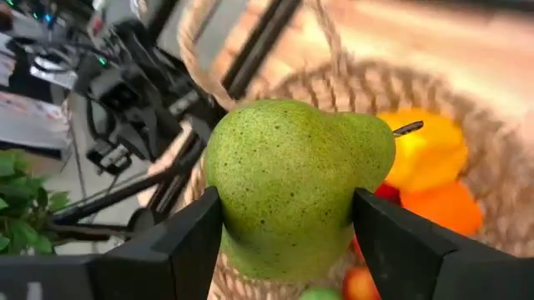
To reach the yellow pepper, which way would the green pear need to slide across the image, right or left?
[1] left
[2] right
2
Against the yellow pepper as a reference, what is the depth of the green pear relative to the camera? Pick farther or closer.
[1] farther
[2] closer
2
Is the green pear slimmer than 3 inches?
[1] No
[2] Yes
2
